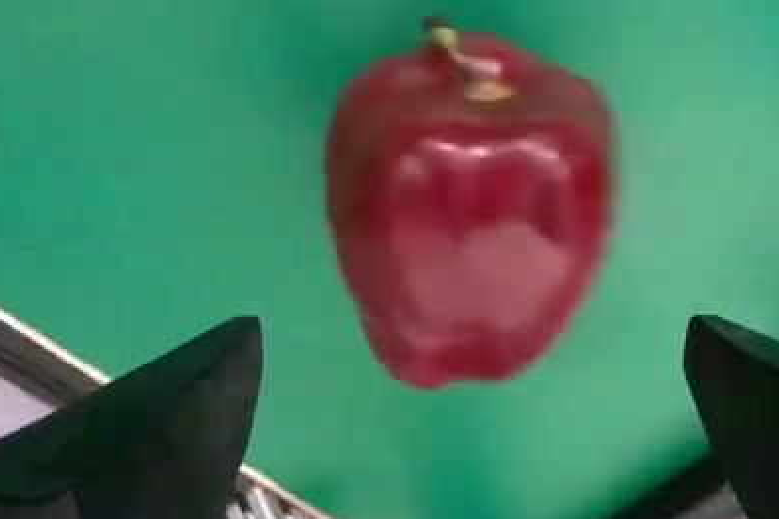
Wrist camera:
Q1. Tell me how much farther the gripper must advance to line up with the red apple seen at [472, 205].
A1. about 31 mm

